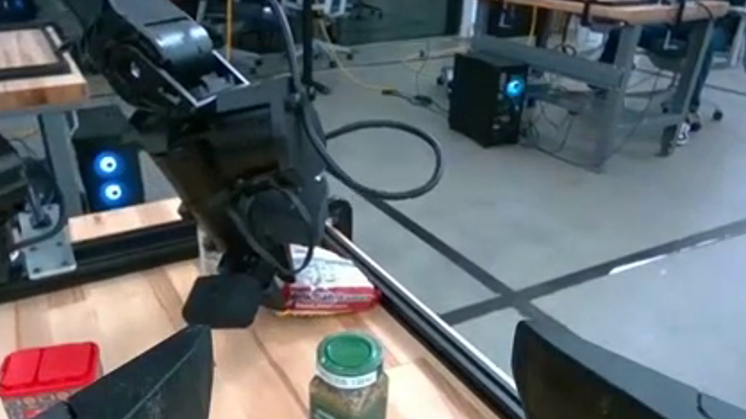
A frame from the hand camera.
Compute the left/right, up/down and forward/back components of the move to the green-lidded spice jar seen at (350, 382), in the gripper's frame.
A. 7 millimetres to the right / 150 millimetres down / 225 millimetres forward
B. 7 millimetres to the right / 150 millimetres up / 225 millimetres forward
A.
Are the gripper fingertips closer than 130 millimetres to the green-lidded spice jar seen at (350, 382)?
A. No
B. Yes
A.
